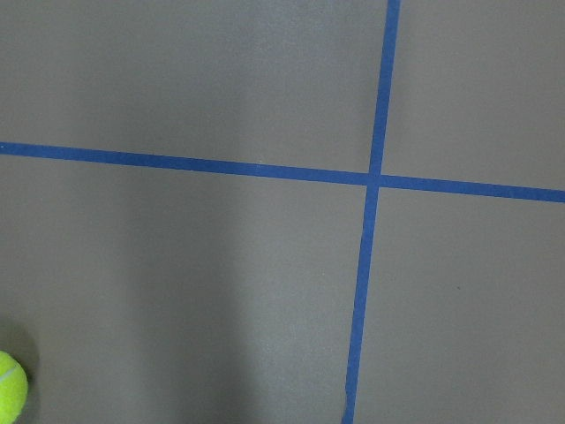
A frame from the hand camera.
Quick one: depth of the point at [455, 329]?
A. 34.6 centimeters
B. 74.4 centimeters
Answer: A. 34.6 centimeters
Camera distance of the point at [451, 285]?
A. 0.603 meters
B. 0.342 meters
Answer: B. 0.342 meters
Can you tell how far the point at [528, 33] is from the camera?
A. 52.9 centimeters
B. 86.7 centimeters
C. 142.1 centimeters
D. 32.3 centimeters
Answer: D. 32.3 centimeters
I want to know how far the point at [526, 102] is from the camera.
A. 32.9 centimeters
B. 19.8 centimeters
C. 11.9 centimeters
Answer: A. 32.9 centimeters
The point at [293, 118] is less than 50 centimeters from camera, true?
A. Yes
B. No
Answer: A. Yes
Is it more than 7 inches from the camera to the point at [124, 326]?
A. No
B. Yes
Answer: B. Yes
